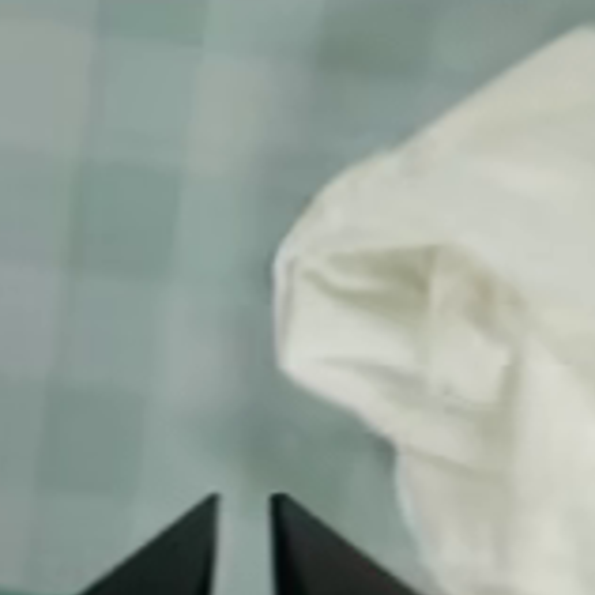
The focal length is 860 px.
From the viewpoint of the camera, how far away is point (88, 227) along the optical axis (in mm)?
320

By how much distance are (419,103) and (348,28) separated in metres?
0.037

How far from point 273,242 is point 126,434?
0.305ft

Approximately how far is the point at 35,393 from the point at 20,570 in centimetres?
7.2

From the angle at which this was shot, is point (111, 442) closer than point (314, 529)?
No

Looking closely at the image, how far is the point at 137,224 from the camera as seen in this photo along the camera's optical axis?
32.1 centimetres

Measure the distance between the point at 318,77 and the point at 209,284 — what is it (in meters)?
0.085

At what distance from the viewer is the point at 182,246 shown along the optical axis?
0.323 m

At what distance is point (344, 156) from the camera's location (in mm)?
322

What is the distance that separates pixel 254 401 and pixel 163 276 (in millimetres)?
59

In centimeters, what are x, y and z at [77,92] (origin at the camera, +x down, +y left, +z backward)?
(-7.4, 8.0, -31.3)

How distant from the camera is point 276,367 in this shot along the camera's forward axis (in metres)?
0.330

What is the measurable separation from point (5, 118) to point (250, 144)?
3.54 inches

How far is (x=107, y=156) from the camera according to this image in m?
0.318

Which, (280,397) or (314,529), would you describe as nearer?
(314,529)

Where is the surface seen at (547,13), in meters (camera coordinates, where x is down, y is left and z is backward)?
(-0.100, -0.087, -0.318)

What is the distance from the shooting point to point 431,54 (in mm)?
318

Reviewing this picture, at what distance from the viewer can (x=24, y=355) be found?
323 mm

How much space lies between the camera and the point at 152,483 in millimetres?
330

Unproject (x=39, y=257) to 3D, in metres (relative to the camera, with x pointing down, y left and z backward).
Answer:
(-0.015, 0.097, -0.321)

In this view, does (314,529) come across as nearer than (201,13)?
Yes
